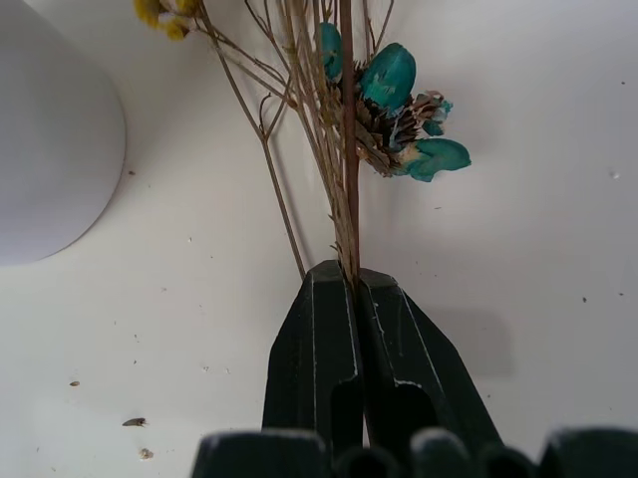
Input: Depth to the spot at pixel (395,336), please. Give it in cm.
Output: About 6.8 cm
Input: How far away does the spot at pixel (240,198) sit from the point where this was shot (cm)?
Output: About 13.8 cm
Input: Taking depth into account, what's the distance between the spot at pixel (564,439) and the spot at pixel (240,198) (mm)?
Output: About 113 mm
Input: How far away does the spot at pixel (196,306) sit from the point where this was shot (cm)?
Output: About 13.6 cm
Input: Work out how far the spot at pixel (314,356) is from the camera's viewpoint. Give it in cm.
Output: About 6.4 cm
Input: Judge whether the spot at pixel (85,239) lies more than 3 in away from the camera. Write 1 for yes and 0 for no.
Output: 1
